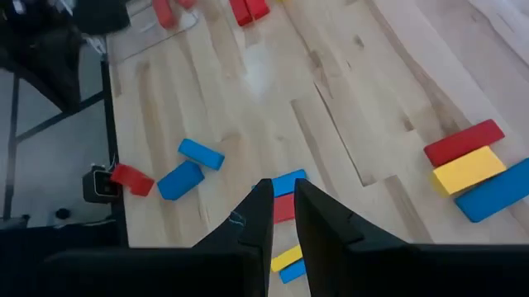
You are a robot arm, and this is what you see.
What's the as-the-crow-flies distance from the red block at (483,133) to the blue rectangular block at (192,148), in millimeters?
My estimate is 379 millimeters.

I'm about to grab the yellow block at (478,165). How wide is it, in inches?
It's about 1.2 inches across.

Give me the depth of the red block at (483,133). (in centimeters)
The red block at (483,133) sits about 29.9 centimeters away.

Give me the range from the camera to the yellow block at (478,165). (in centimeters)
Looks like 27.9 centimeters.

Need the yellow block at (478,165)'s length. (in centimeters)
I'd say 6.3 centimeters.

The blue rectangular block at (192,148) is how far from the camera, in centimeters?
I'd say 41.8 centimeters.

